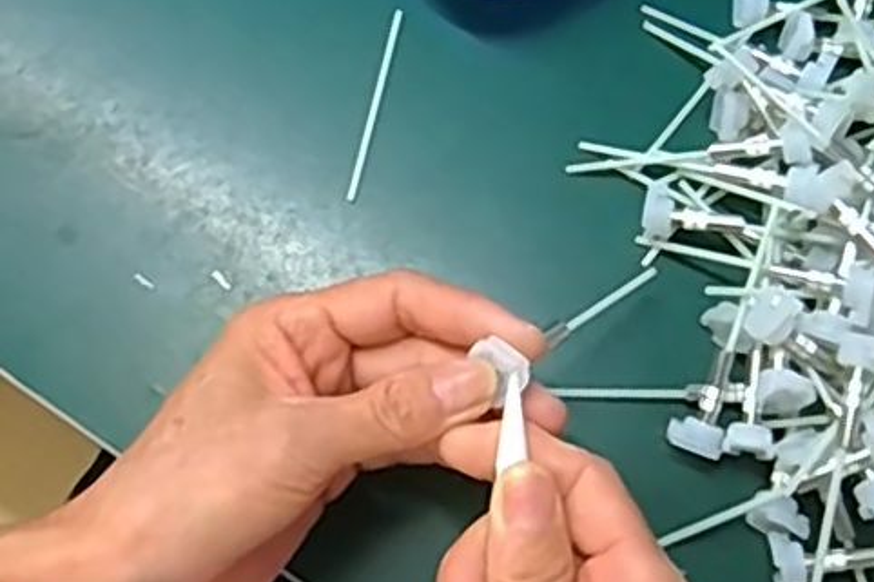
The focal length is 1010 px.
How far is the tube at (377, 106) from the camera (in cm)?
38.0
